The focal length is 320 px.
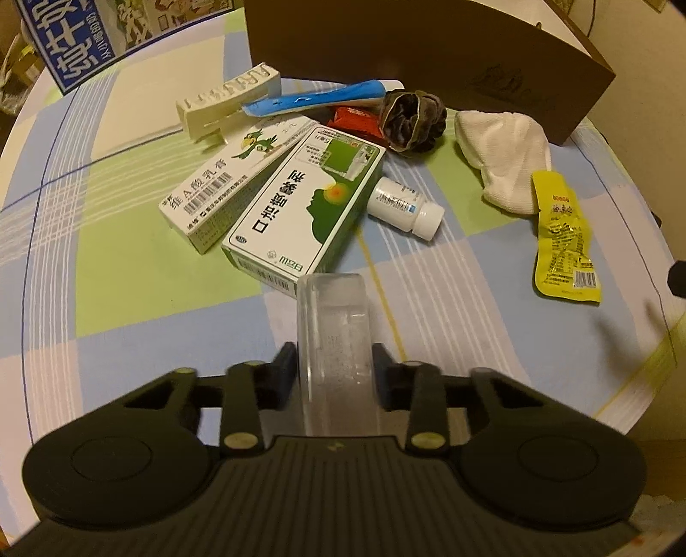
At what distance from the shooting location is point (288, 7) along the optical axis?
0.575 feet

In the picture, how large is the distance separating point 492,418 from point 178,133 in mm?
291

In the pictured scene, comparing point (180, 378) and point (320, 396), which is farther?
point (320, 396)

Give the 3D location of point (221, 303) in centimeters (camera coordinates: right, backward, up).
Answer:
(-7.1, -18.9, -1.8)

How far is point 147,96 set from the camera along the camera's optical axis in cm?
25.4

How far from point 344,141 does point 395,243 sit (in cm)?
7.6

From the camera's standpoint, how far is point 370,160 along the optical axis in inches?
7.52

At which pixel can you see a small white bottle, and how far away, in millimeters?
(405, 205), 193 millimeters

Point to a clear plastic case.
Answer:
[335,338]

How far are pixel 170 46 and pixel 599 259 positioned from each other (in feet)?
1.792

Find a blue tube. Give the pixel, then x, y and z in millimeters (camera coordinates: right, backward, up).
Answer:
[317,99], at (-14, -210, 129)

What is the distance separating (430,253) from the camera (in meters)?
0.211

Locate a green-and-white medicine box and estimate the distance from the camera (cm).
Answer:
[309,205], 17.9 cm

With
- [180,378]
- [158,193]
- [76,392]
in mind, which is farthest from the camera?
[158,193]

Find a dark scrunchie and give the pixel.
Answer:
(411, 120)

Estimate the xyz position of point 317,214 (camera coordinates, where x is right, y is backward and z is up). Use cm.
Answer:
(-1.1, -17.8, 3.3)

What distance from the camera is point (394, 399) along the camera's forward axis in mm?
103

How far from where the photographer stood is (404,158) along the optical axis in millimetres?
234

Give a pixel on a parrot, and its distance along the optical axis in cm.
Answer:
[236, 175], 19.0 cm

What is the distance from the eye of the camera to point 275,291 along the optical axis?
192mm

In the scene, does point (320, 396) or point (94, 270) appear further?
point (94, 270)

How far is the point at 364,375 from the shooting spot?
4.94 inches

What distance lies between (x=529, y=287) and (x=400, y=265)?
10.6 cm
